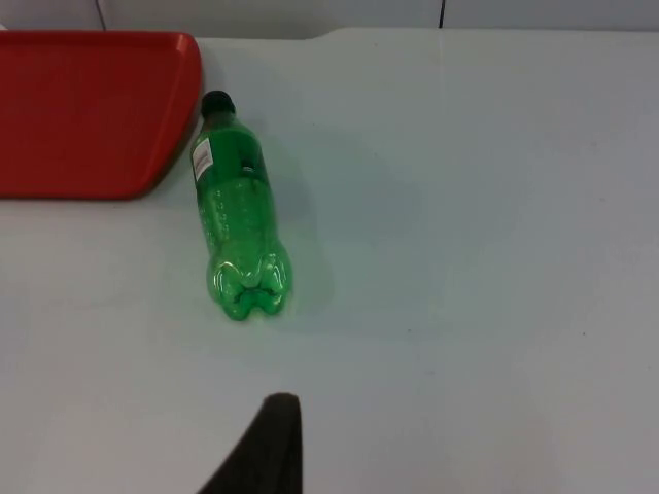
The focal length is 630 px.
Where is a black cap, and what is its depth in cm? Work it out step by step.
Pixel: (216, 102)
Edge pixels: (201, 105), (231, 100)
Span in pixels = √((231 - 201)² + (105 - 100)²) = 30 px
Physical span ≈ 2.7 cm
Distance from the camera = focal length × physical span / span in pixels = 630 × 2.7 / 30 = 56.7 cm
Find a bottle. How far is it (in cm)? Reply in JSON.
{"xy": [248, 275], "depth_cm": 44.8}
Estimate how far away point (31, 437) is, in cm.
41.8
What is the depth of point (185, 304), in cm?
48.7
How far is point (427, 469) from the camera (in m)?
0.401
